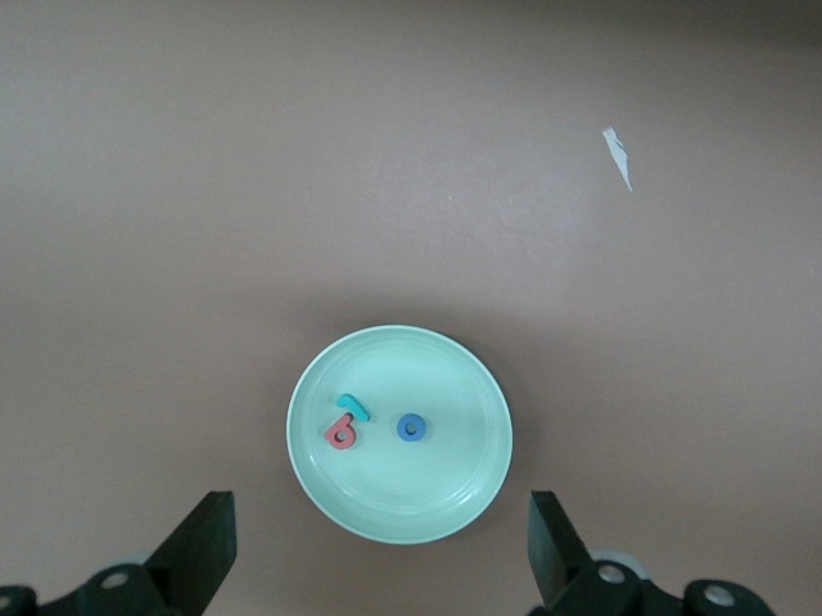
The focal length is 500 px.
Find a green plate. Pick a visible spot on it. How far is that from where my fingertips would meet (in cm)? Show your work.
Where the fingertips would meet: at (383, 501), depth: about 16.4 cm
Green plate: at (389, 488), depth: about 45.9 cm
Forward = object depth - fingertip depth = 45.9 - 16.4 = 29.5 cm
Right of the fingertips: about -1.3 cm
Down from the fingertips: about 9.9 cm
Straight-line distance = sqrt(forward^2 + right^2 + down^2) = sqrt(29.5^2 + (-1.3)^2 + 9.9^2) = 31.1 cm
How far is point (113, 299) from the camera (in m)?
0.474
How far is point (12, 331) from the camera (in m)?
0.488
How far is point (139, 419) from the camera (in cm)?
48.5
